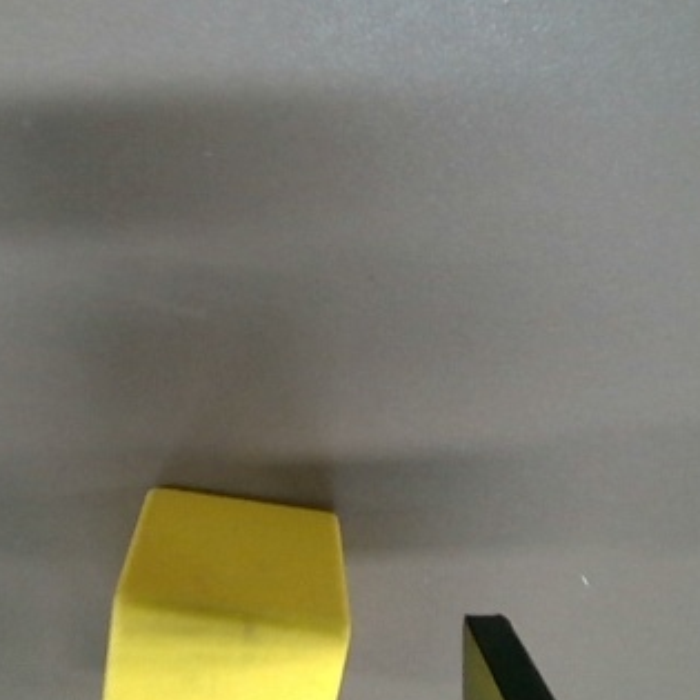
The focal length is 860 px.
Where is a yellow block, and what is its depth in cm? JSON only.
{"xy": [230, 630], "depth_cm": 17.8}
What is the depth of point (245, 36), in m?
0.190
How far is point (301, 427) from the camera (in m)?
0.217
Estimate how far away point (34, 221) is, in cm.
20.3
